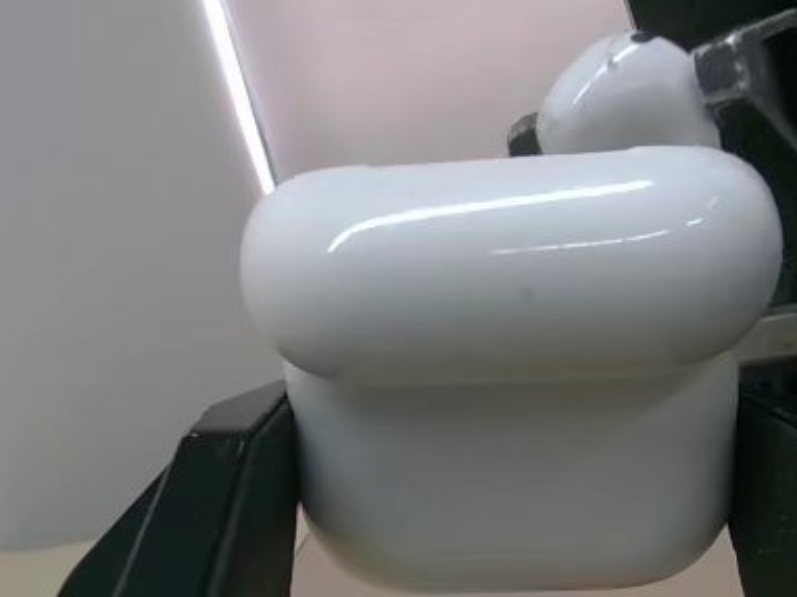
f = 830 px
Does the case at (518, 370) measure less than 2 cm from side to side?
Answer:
no
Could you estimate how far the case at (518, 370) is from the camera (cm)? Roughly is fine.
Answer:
8 cm
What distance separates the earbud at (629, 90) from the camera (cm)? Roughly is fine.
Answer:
10 cm
